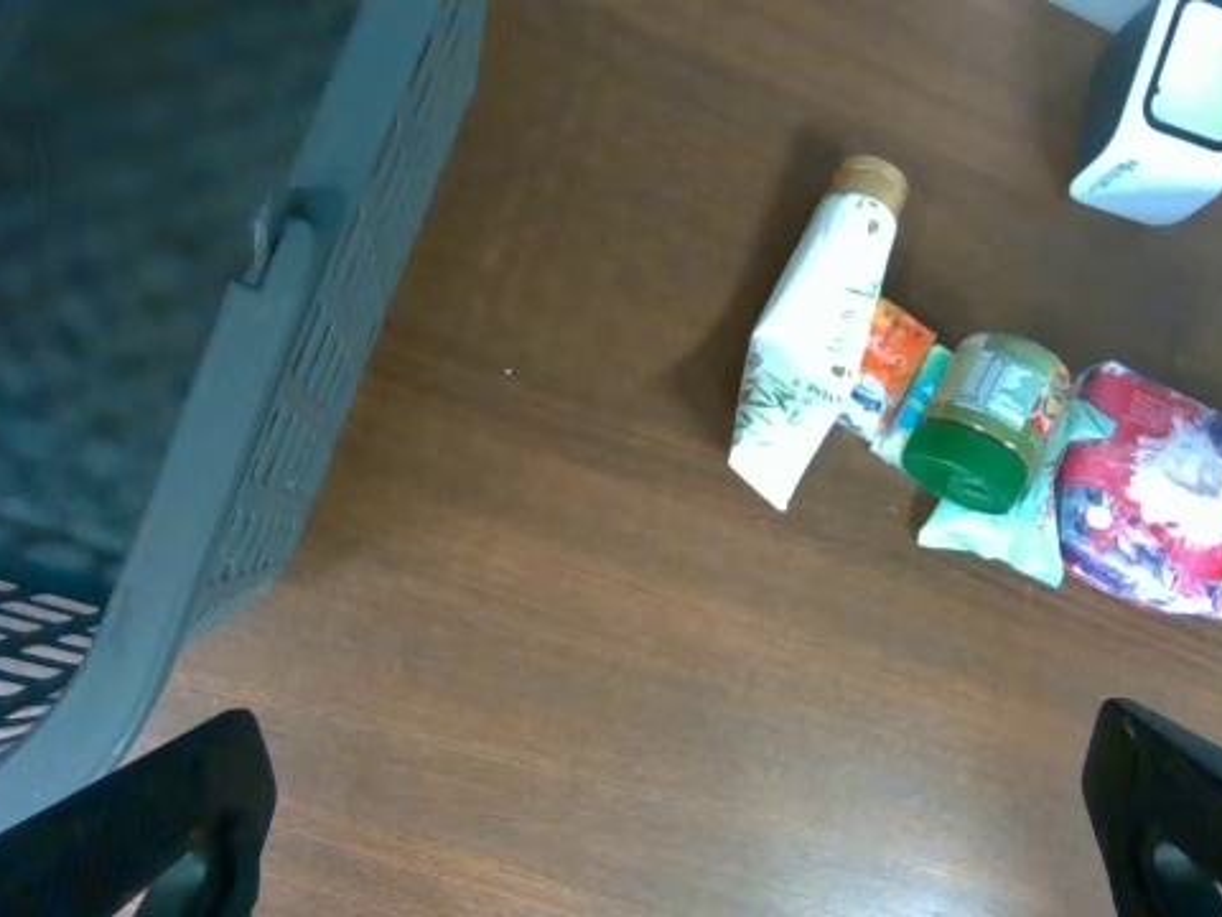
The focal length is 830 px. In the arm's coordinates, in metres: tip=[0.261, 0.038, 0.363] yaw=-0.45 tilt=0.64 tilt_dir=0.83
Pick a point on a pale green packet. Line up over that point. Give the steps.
Pale green packet: pixel (1014, 536)
Spot straight below the gripper: (541, 622)
Offset right in the picture ≈ 0.268 m
Offset up in the picture ≈ 0.052 m
Picture right, in the arm's axes = (cos(yaw), sin(yaw)) = (cos(-0.45), sin(-0.45)) = (0.900, -0.435)
Picture up, in the arm's axes = (-sin(yaw), cos(yaw)) = (0.435, 0.900)
Move = offset right × picture right + offset up × picture up = 0.268 × (0.900, -0.435) + 0.052 × (0.435, 0.900) = (0.264, -0.070) m
Goal = tip + move = (0.261, 0.038) + (0.264, -0.070) = (0.525, -0.032) m
Distance to move = √(0.264² + (-0.070)²) = 0.273 m
Lined up before the move (within 0.02 m)? 0.273 ≥ 0.02, so no
